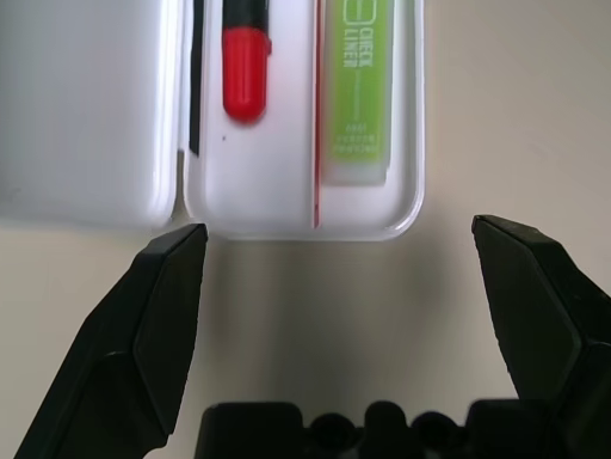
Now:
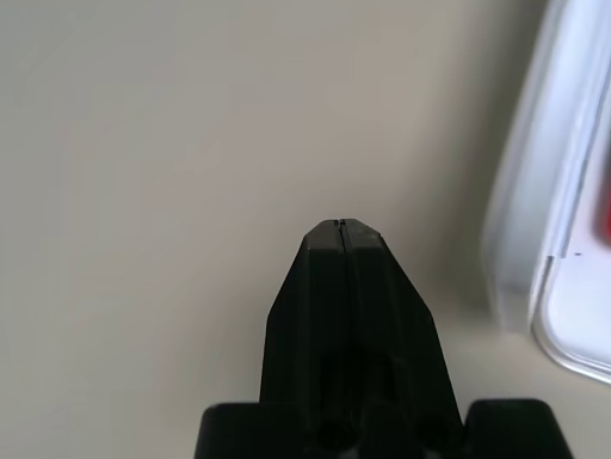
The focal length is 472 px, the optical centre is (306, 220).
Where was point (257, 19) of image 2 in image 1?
out of view
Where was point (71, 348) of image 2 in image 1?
out of view
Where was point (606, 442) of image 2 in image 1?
[274, 287]
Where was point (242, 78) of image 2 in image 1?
out of view
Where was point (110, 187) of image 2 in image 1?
out of view
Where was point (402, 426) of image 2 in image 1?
on the gripper
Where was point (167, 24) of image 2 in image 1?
out of view
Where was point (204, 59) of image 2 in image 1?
out of view
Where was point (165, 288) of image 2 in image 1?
out of view
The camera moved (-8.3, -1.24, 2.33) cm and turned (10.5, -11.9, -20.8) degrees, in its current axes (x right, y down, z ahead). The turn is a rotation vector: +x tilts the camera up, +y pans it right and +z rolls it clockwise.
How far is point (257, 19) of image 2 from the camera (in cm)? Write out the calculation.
In image 1: out of view, so can't triangulate
Estimated depth ≈ 24.1 cm
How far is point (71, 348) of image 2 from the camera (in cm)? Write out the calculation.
In image 1: out of view, so can't triangulate
Estimated depth ≈ 20.4 cm
